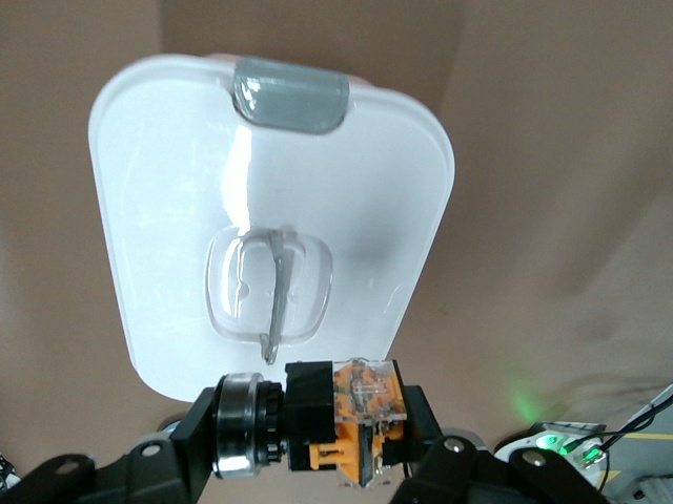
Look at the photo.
[request] Estimate the depth separation of the box at (x=199, y=127) relative to the orange switch at (x=351, y=412). Answer in a sentence.
[reply] The box at (x=199, y=127) is farther from the camera than the orange switch at (x=351, y=412) by 4.3 inches.
[request] How far away from the viewer does the surface at (x=81, y=229) sit? Answer in a sentence.
[reply] The surface at (x=81, y=229) sits 17.8 inches from the camera.
[request] When you look at this picture and think about how far things are from the camera, which would you say is nearer, the surface at (x=570, y=126) or the surface at (x=122, y=284)? Answer in a sentence.
[reply] Comparing how far the surface at (x=570, y=126) and the surface at (x=122, y=284) are from the camera, the nearer is the surface at (x=122, y=284).
[request] Which is closer to the camera if you compare the surface at (x=362, y=343) and the surface at (x=223, y=407)? Answer in a sentence.
[reply] Measured from the camera, the closer of the surface at (x=362, y=343) and the surface at (x=223, y=407) is the surface at (x=223, y=407).
[request] Give the depth of the surface at (x=650, y=455) relative to the camera. Answer in a sentence.
[reply] The surface at (x=650, y=455) is at a depth of 35.0 inches.
[request] From the camera, how far is the surface at (x=366, y=105)? Answer in a sentence.
[reply] The surface at (x=366, y=105) has a depth from the camera of 9.5 inches.
